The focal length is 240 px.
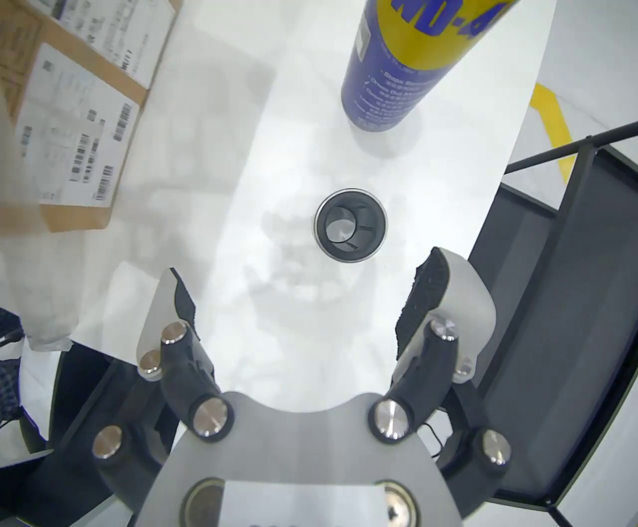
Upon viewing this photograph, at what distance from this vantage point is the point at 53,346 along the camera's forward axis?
24.0cm

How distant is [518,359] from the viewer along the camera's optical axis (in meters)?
0.448

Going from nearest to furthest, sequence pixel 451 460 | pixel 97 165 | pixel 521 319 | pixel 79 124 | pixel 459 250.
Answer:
pixel 451 460, pixel 79 124, pixel 97 165, pixel 459 250, pixel 521 319

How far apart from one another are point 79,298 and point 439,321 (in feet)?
1.104

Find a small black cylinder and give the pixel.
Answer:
[352, 233]

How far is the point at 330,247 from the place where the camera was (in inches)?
6.52

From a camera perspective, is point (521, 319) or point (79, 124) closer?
point (79, 124)

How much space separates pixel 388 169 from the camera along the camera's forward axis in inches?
8.79

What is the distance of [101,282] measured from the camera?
0.243 metres

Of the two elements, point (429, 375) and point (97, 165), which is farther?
point (97, 165)

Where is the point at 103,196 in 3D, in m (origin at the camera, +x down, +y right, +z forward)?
(-0.054, -0.188, 0.210)

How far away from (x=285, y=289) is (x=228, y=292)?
5.8cm

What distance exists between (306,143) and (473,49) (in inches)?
7.28

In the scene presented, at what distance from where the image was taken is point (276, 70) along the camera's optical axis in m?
0.212

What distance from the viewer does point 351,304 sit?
0.796 ft

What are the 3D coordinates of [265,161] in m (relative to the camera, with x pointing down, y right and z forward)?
(-0.089, -0.041, 0.224)

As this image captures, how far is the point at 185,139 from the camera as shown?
8.74 inches

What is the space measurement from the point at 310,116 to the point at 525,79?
8.68 inches
